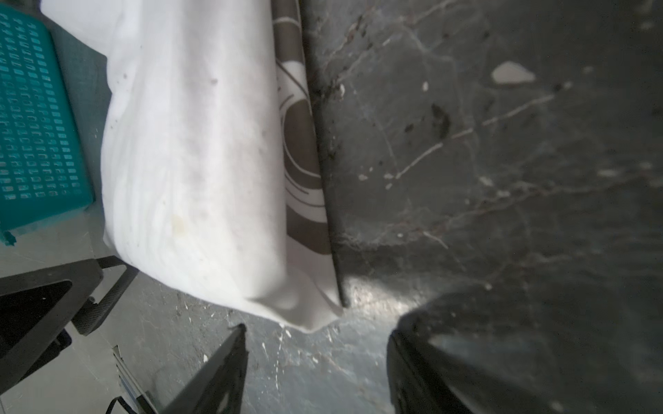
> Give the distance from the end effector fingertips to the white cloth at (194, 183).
Approx. 7.6 cm
